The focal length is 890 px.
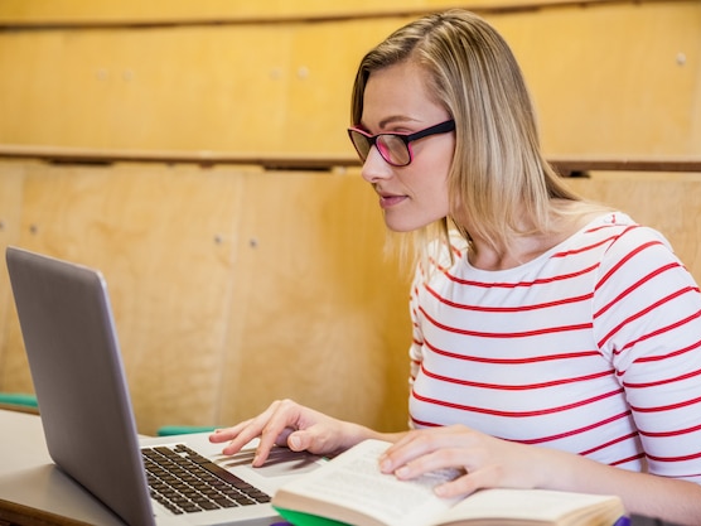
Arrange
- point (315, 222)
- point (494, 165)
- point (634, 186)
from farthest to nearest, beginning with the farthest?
point (315, 222) > point (634, 186) > point (494, 165)

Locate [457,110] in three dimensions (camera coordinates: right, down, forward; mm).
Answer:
(130, -187, 1092)

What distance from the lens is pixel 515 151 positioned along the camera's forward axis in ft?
3.64

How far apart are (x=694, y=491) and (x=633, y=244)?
0.28m

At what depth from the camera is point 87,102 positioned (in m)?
2.59

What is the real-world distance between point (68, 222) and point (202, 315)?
1.28 ft

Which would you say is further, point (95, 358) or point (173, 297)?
point (173, 297)

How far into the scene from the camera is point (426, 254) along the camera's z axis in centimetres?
132

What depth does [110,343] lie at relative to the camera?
0.66 metres

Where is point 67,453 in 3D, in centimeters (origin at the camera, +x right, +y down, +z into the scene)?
(-27, 18, 85)

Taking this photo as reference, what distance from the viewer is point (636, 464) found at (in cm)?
105

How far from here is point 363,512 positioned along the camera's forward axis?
64 centimetres

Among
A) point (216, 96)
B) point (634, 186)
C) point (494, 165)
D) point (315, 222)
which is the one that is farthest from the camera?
point (216, 96)

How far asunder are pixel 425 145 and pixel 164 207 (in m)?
0.92

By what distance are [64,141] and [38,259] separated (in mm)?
1942

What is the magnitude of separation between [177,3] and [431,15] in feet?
4.98

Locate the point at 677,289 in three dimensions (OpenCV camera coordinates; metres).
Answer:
(0.35, 0.03, 0.96)

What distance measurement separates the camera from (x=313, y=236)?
5.74 ft

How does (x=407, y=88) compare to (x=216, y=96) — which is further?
(x=216, y=96)

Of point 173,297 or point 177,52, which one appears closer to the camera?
point 173,297

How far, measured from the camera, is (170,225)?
1.88 m

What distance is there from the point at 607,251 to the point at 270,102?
1508mm

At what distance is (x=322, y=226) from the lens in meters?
1.74
